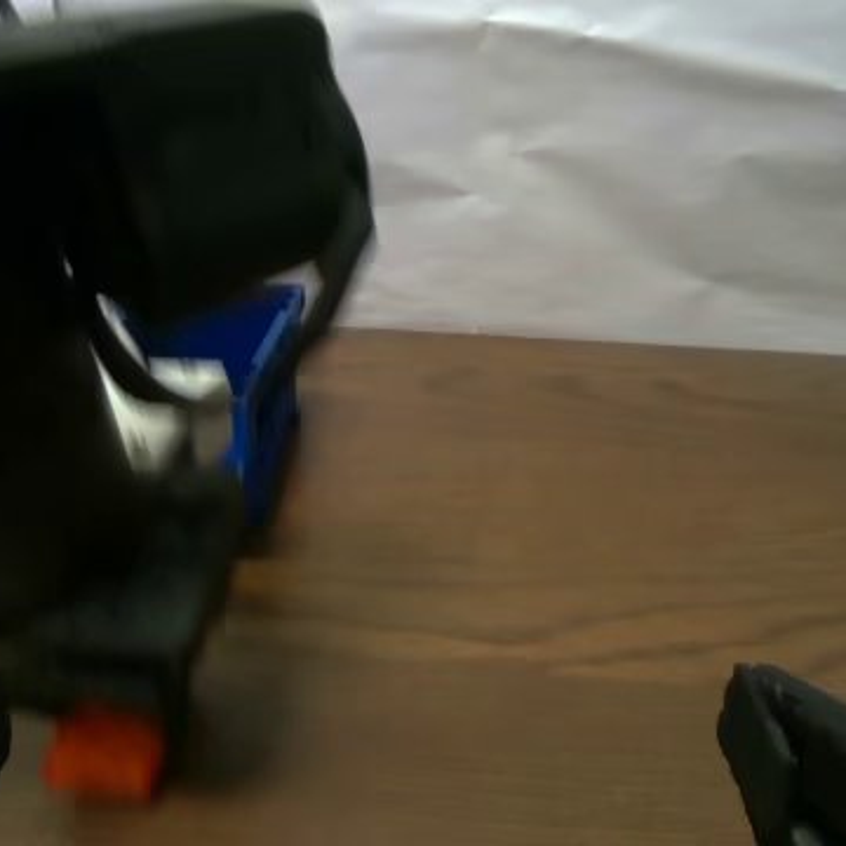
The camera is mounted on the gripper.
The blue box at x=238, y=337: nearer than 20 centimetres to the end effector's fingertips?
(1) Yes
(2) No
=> 2
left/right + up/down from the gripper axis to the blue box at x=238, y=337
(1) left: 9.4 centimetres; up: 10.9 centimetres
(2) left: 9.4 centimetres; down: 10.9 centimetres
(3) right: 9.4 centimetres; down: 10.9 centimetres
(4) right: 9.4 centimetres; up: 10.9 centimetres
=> 2
